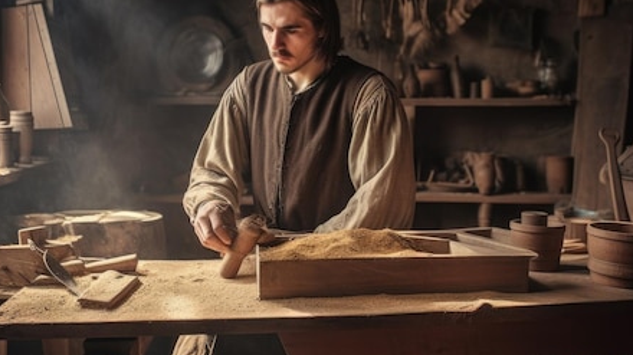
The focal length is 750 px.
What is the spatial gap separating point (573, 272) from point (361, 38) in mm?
3179

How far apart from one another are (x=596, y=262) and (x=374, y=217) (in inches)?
30.0

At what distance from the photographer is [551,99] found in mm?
5255

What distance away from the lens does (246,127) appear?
3.21 m

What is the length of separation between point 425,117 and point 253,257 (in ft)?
10.6

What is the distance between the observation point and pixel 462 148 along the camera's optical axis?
5645mm

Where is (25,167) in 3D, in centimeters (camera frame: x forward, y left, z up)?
(375, 147, 5)

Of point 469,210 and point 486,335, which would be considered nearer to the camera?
point 486,335

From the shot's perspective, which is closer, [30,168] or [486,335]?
[486,335]

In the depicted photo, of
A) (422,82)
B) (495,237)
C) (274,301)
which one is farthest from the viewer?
(422,82)

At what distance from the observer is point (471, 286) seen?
87.8 inches

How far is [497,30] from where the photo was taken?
5.41 metres

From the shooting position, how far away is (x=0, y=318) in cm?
195

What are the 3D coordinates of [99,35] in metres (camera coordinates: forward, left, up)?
(4.80, 1.39, 0.92)

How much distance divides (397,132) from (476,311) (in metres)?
0.98

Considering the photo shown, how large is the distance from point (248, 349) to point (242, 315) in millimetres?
463

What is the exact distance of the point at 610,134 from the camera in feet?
10.7

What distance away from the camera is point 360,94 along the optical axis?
2994mm

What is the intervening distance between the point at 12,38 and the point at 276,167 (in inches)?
74.4

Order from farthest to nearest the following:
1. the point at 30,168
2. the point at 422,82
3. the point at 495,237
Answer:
the point at 422,82, the point at 30,168, the point at 495,237

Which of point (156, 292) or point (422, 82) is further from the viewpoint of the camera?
point (422, 82)

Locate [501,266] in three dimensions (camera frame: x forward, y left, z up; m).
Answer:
(2.23, -0.54, -0.26)

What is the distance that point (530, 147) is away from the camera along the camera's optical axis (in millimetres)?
5647
